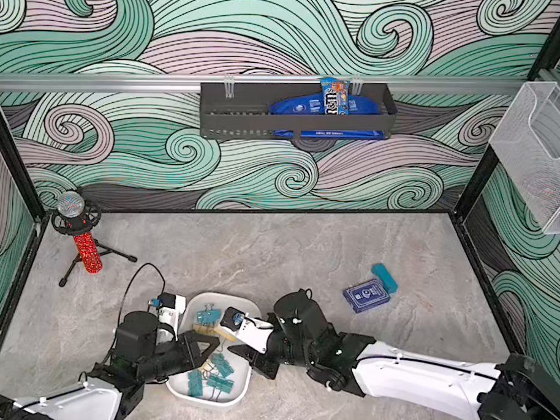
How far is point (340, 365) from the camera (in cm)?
62.6
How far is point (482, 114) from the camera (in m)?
1.050
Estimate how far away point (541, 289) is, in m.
0.970
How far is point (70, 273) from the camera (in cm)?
107.4
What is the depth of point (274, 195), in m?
1.238
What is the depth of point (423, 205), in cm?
127.1
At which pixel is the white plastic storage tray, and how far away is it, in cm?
(225, 378), 92.0 cm
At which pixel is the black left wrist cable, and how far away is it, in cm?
(121, 311), 69.3 cm
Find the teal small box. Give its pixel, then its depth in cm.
(389, 283), 106.8 cm
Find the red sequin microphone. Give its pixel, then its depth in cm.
(75, 217), 87.7 cm
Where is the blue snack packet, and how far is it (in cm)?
(335, 91), 92.1 cm
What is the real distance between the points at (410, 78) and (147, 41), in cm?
57.0
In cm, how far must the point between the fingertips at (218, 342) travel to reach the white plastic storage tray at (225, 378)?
10.0
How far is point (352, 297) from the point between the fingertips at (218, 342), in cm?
36.0
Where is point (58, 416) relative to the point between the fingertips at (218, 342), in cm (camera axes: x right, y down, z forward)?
-17.3, 0.7, -36.1
